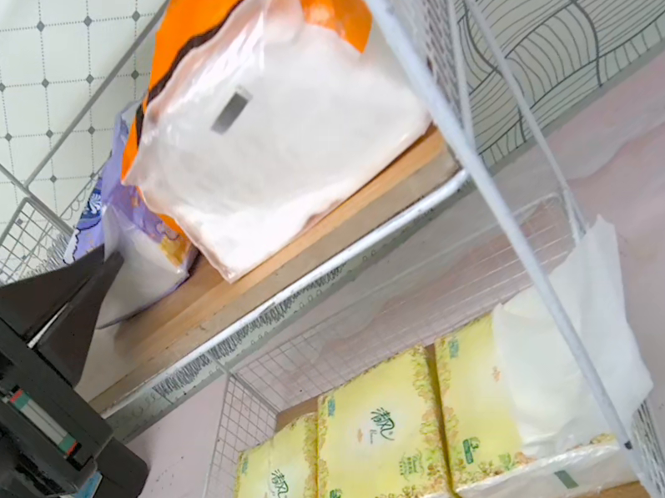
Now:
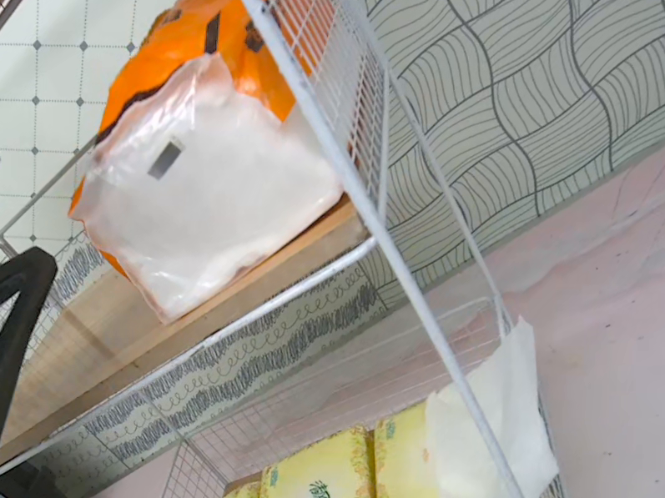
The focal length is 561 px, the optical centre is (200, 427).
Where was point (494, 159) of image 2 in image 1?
[550, 26]
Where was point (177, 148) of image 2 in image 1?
[243, 99]
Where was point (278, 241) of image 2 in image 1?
[354, 183]
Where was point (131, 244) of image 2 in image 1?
[190, 203]
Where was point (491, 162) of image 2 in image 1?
[547, 29]
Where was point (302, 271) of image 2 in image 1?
[387, 212]
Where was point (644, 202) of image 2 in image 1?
out of view
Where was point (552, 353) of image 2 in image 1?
[625, 244]
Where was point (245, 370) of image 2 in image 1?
hidden
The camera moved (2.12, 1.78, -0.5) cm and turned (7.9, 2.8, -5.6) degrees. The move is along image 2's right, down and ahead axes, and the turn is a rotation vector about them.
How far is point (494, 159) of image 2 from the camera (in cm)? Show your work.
Match in image 1: (550, 26)
Lens distortion: small, but non-square pixels can throw off triangulation
Estimated depth ≈ 54.6 cm
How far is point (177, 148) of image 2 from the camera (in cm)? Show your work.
Match in image 1: (243, 99)
Lens distortion: small, but non-square pixels can throw off triangulation
Estimated depth ≈ 17.7 cm
